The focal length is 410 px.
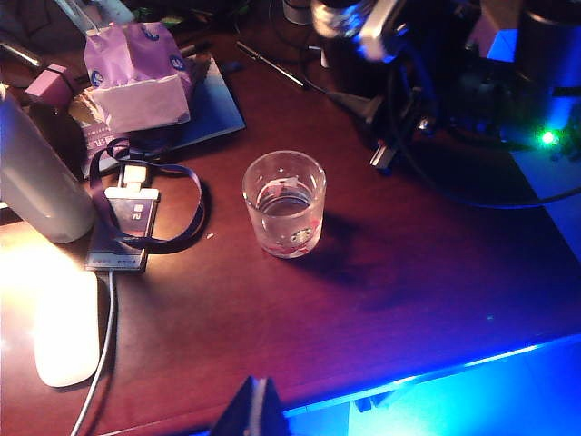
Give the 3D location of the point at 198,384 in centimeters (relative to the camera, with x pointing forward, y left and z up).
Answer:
(38.3, 9.2, -15.3)

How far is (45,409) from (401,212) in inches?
15.83

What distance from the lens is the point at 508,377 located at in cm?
110.8

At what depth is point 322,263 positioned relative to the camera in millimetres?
439

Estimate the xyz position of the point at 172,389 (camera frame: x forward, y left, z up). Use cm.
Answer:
(38.1, 11.5, -15.7)

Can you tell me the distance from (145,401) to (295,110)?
0.382 meters

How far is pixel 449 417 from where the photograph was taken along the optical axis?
3.482 feet

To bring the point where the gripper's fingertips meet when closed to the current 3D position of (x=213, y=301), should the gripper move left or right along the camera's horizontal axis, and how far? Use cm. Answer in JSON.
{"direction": "left", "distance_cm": 7.7}

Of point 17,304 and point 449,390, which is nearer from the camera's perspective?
point 17,304

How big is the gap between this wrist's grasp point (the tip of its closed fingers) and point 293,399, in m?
0.309

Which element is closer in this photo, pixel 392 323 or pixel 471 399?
pixel 392 323

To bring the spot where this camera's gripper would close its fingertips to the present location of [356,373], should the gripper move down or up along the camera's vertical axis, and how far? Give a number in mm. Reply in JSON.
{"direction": "down", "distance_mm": 106}

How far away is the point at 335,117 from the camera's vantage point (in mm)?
544

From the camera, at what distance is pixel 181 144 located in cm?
51.9

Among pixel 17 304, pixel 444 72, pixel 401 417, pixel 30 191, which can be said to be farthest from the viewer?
pixel 401 417

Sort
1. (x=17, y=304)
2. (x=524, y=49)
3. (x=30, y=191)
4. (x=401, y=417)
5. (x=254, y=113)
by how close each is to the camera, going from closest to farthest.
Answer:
(x=524, y=49) → (x=30, y=191) → (x=17, y=304) → (x=254, y=113) → (x=401, y=417)

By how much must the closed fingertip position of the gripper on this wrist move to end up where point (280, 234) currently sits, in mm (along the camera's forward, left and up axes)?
(300, 7, 23)

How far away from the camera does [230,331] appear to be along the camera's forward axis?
1.335ft

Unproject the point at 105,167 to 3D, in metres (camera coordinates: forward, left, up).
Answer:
(0.504, 0.234, 0.063)

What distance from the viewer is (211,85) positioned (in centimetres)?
56.1

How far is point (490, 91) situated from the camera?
12.59 inches

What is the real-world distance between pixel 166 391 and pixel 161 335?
5.3 cm

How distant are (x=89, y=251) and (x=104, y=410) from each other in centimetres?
16.4

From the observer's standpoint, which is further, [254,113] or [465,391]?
[465,391]

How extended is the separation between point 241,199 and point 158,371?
0.663 feet

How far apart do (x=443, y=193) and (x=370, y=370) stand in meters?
0.220

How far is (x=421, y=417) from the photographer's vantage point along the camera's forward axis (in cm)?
106.2
